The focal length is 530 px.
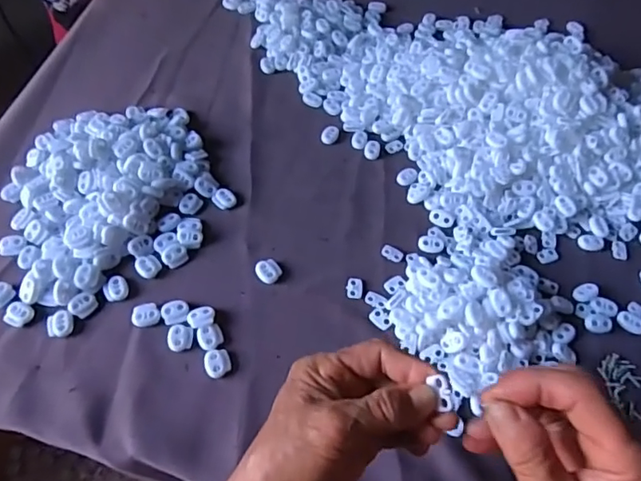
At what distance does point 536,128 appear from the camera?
0.53 m

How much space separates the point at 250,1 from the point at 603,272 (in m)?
0.50

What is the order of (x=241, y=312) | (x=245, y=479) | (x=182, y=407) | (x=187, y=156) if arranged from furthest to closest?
(x=187, y=156) → (x=241, y=312) → (x=182, y=407) → (x=245, y=479)

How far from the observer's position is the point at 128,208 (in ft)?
1.54

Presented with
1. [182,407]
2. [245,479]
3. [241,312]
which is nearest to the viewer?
[245,479]

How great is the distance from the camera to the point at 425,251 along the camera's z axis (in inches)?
19.01

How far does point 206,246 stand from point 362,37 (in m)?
0.33

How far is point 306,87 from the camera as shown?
58.7cm

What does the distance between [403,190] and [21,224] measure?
0.35 meters

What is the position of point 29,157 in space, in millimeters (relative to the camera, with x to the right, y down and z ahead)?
(-281, -80, 510)

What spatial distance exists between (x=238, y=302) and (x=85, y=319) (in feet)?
0.41

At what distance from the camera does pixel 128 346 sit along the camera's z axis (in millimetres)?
425

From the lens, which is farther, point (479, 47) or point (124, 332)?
point (479, 47)

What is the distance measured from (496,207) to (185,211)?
29.0 cm

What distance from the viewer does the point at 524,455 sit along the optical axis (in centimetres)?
24.5

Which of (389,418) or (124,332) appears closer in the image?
(389,418)

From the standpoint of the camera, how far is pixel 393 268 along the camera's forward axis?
475mm

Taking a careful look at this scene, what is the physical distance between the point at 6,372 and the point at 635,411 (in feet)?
1.59

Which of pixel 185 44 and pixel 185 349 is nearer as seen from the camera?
pixel 185 349

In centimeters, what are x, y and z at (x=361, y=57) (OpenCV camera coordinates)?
(4.6, -21.0, 61.2)

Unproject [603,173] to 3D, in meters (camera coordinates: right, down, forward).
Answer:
(0.269, -0.063, 0.512)

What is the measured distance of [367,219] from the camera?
19.76 inches

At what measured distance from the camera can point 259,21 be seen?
648mm
